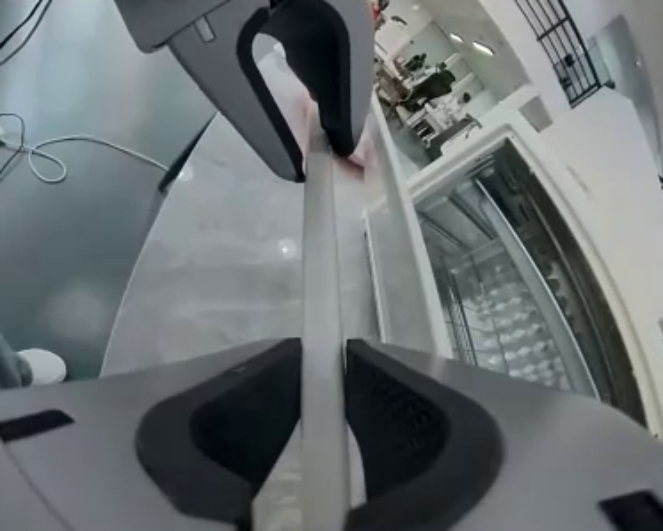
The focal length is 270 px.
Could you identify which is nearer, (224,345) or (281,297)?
(224,345)

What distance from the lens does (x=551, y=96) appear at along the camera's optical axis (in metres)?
3.216

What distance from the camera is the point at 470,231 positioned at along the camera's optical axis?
0.419 meters

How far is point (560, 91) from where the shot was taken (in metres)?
3.114

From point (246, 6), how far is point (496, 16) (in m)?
4.963

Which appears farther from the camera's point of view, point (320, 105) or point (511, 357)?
point (511, 357)

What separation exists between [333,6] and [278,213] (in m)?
0.234

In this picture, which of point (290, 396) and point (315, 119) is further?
point (315, 119)

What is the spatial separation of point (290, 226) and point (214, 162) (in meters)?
0.116

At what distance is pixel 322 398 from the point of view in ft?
0.347

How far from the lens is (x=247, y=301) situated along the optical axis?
24.4cm

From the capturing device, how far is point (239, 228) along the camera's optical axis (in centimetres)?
26.4

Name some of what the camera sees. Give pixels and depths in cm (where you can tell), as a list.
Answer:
- door glass [511, 272]
- handle [320, 272]: 12.5 cm

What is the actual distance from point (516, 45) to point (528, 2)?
73.2cm

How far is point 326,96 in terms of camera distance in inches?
5.54

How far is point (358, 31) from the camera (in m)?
0.107

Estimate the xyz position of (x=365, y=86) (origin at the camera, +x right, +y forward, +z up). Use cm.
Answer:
(2.0, 12.8, 10.0)

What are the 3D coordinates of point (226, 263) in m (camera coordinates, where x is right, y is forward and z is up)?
(-0.097, 0.241, 0.000)
